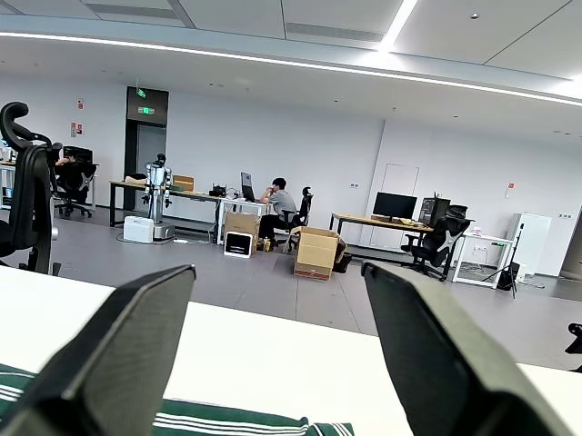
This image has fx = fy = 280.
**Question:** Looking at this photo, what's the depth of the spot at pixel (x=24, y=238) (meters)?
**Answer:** 0.948 meters

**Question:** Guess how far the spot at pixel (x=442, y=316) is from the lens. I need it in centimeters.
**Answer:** 6.2 centimeters

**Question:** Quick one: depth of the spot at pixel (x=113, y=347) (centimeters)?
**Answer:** 5.7 centimeters

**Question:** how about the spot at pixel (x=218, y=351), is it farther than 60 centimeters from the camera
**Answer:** no

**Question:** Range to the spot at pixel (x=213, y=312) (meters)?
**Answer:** 0.443 meters

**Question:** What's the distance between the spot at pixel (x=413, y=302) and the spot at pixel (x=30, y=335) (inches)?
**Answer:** 18.0 inches

